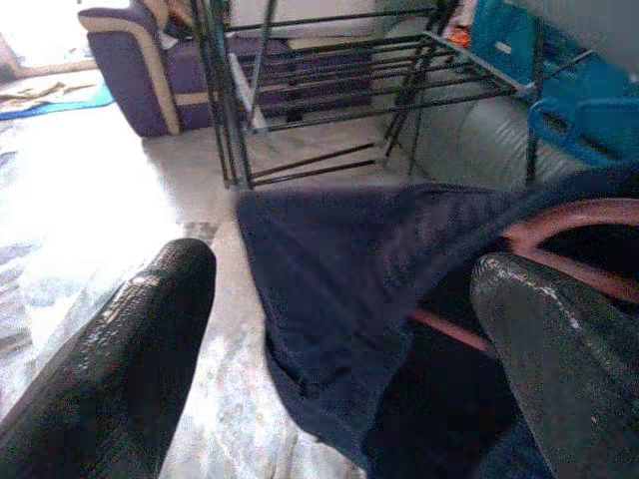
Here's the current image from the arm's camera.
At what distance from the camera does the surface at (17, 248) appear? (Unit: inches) 45.6 inches
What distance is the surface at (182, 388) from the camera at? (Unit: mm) 83 millimeters
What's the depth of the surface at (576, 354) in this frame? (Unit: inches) 2.6 inches
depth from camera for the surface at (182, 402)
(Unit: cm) 8.4 centimeters
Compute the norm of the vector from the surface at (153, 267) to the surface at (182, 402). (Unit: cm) 2.9 centimeters
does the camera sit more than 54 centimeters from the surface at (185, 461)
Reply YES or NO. YES
